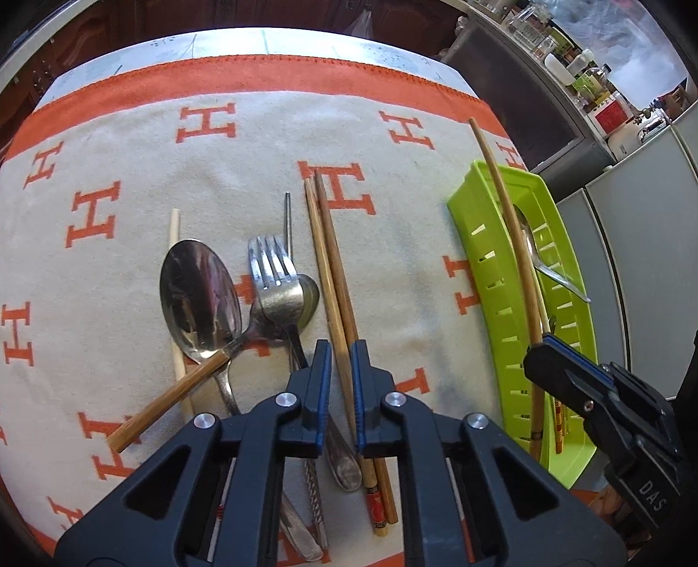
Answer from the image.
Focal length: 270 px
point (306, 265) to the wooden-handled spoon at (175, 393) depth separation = 0.05 meters
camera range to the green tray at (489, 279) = 0.17 meters
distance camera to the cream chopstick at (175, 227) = 0.13 meters
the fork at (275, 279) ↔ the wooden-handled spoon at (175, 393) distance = 0.08 meters
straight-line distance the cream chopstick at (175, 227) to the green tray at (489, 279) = 0.21 meters
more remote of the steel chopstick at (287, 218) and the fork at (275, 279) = the steel chopstick
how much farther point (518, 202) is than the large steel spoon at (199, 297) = 0.12 meters
